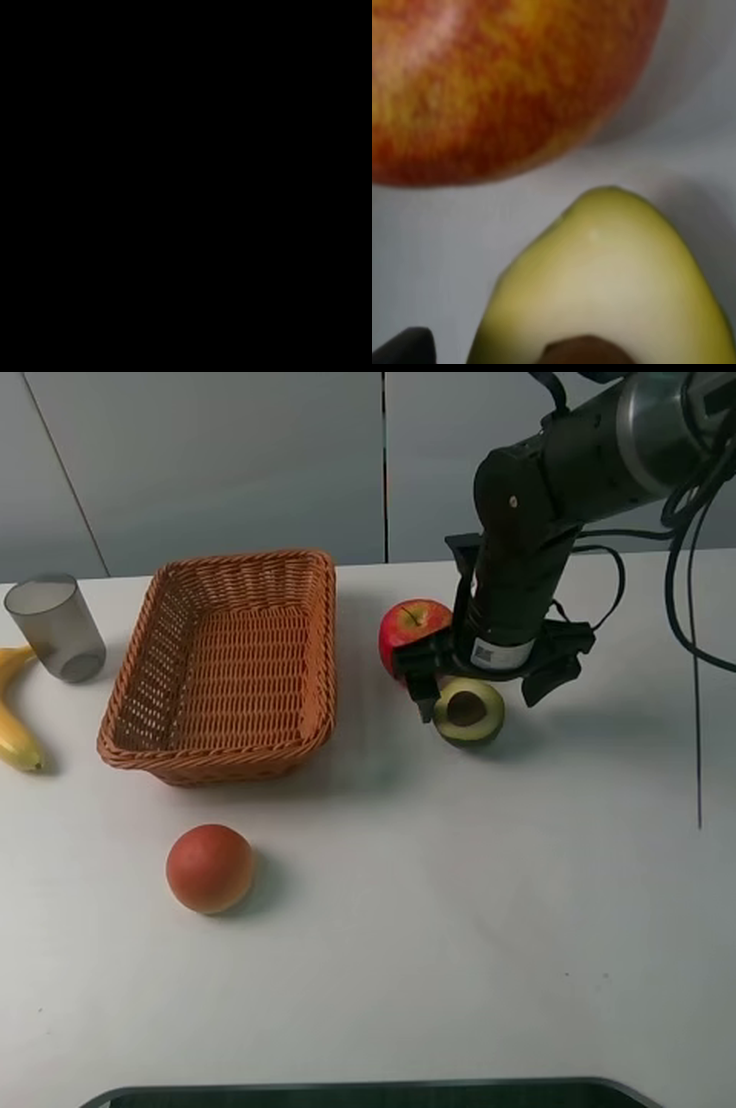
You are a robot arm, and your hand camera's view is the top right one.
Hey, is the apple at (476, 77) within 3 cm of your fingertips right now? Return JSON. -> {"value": false}
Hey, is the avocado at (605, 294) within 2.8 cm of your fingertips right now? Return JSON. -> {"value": true}
